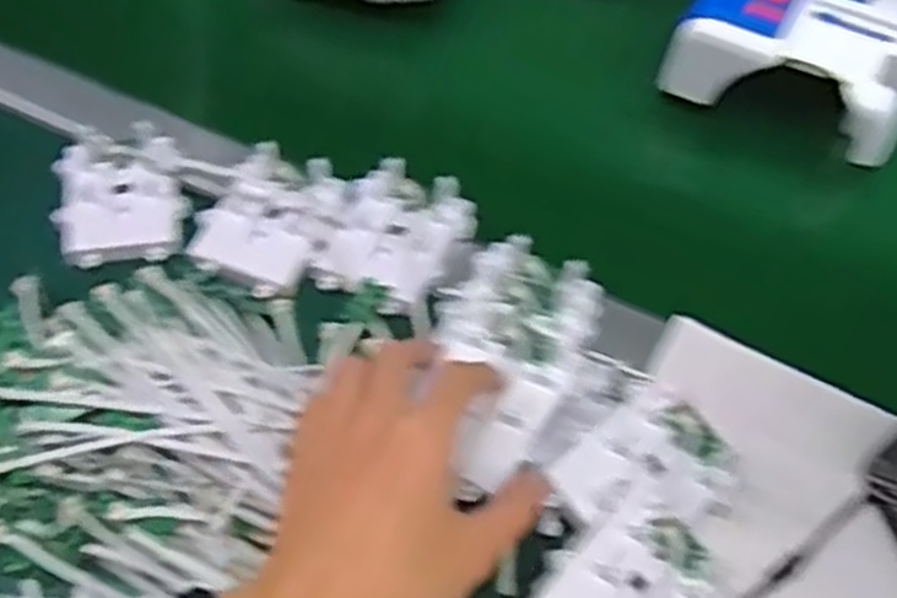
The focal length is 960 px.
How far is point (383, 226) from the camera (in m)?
0.523
